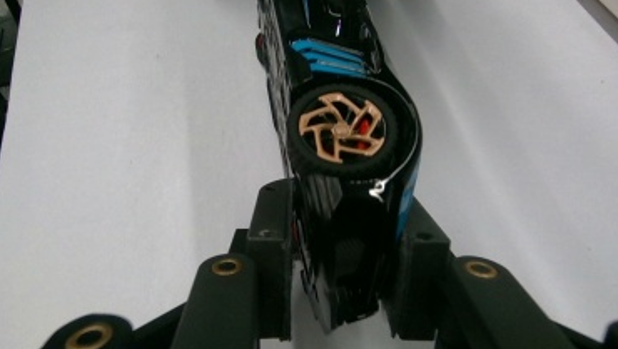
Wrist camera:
Along the optical axis, the surface at (65, 319) lies beyond the black toy car @ (334, 82) by 31mm.
Along the optical axis, the surface at (431, 129) lies beyond the orange-spoked wheel @ (341, 129) by 74mm.
Along the optical axis, the surface at (89, 77) lies beyond the surface at (384, 209) by 89mm.
Along the optical axis, the surface at (445, 85) lies beyond the surface at (207, 294) by 98mm.
From the lens, the surface at (542, 19) is about 180mm away.
The 3D distance between the orange-spoked wheel @ (341, 129) and the black toy car @ (334, 82) comes to 13mm.
The surface at (65, 319) and the surface at (384, 209) sit about 108mm from each other.
